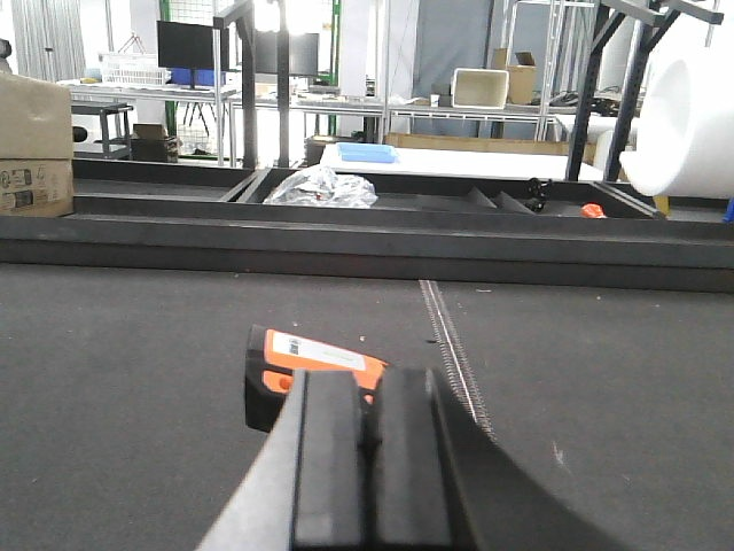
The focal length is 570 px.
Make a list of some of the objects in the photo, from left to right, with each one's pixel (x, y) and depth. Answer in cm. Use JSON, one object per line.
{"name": "cardboard box", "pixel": [28, 187], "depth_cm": 99.1}
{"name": "cardboard box", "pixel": [34, 115], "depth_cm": 99.2}
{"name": "orange and black device", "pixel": [273, 356], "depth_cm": 30.9}
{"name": "clear plastic bag", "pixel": [319, 185], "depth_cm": 165.7}
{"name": "blue plastic tray", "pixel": [349, 152], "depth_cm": 230.5}
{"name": "large white roll", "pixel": [685, 141], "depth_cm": 129.8}

